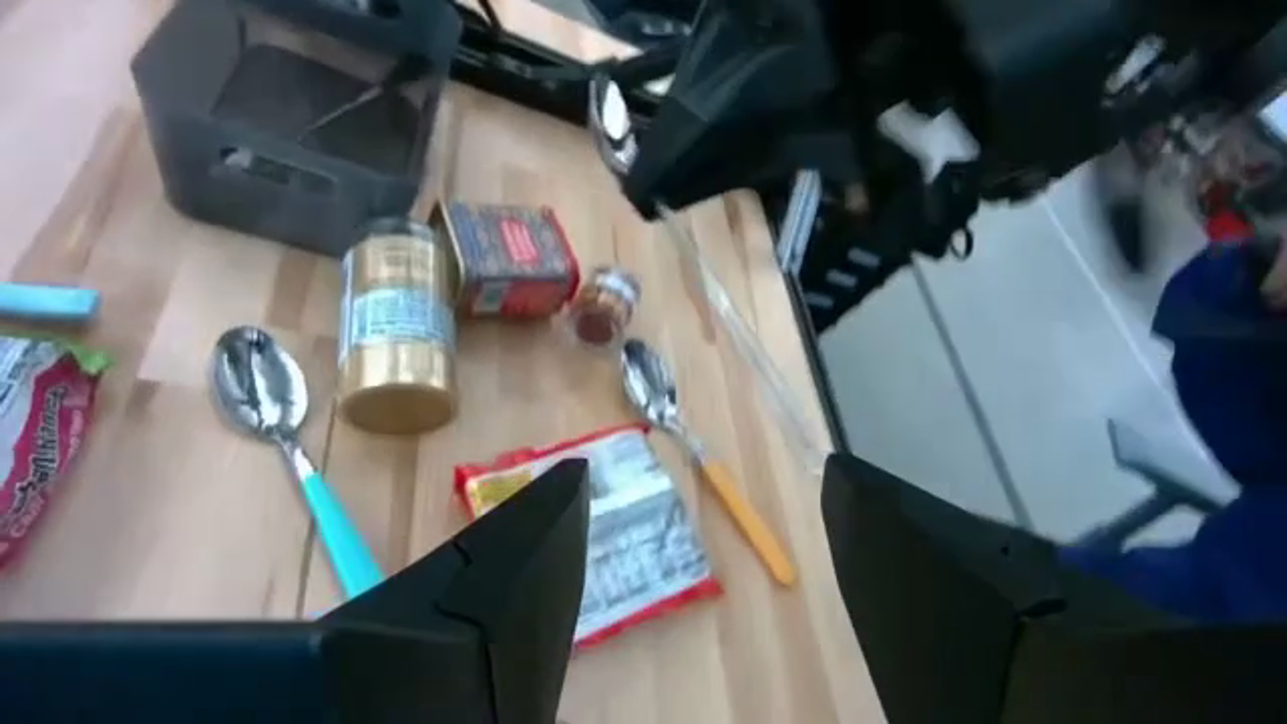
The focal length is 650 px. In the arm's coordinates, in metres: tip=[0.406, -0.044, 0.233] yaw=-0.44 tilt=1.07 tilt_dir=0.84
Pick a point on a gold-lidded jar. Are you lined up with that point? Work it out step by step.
Gold-lidded jar: at (393, 320)
Spot straight below the gripper: (409, 715)
Gap right in the picture ≈ -0.056 m
Gap up in the picture ≈ 0.164 m
Picture right, in the arm's axes = (cos(yaw), sin(yaw)) = (cos(-0.44), sin(-0.44)) = (0.905, -0.426)
Picture up, in the arm's axes = (-sin(yaw), cos(yaw)) = (0.426, 0.905)
Move = gap right * picture right + gap up * picture up = -0.056 * (0.905, -0.426) + 0.164 * (0.426, 0.905) = (0.019, 0.172) m
Goal = tip + move = (0.406, -0.044) + (0.019, 0.172) = (0.425, 0.128) m
Length of the move = sqrt(0.019^2 + 0.172^2) = 0.173 m
Lined up (within 0.02 m)? 0.173 >= 0.02, so no
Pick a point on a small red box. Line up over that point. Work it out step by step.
Small red box: at (509, 256)
Spot straight below the gripper: (409, 715)
Gap right in the picture ≈ -0.004 m
Gap up in the picture ≈ 0.247 m
Picture right, in the arm's axes = (cos(yaw), sin(yaw)) = (cos(-0.44), sin(-0.44)) = (0.905, -0.426)
Picture up, in the arm's axes = (-sin(yaw), cos(yaw)) = (0.426, 0.905)
Move = gap right * picture right + gap up * picture up = -0.004 * (0.905, -0.426) + 0.247 * (0.426, 0.905) = (0.102, 0.225) m
Goal = tip + move = (0.406, -0.044) + (0.102, 0.225) = (0.508, 0.181) m
Length of the move = sqrt(0.102^2 + 0.225^2) = 0.247 m
Lined up before moving (within 0.02 m)? 0.247 >= 0.02, so no
